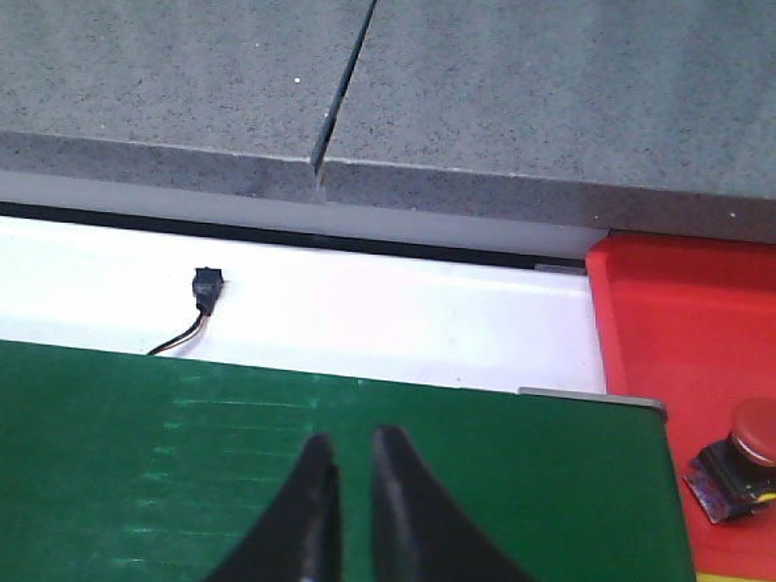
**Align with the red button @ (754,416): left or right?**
Relative to the gripper, the red button @ (754,416) is on the right.

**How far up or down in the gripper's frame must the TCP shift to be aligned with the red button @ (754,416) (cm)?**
The up/down offset of the red button @ (754,416) from the tool axis, in gripper coordinates, is 11 centimetres down.

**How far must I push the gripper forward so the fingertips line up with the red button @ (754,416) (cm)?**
Along where the gripper points, the separation between its tips and the red button @ (754,416) is 21 centimetres.

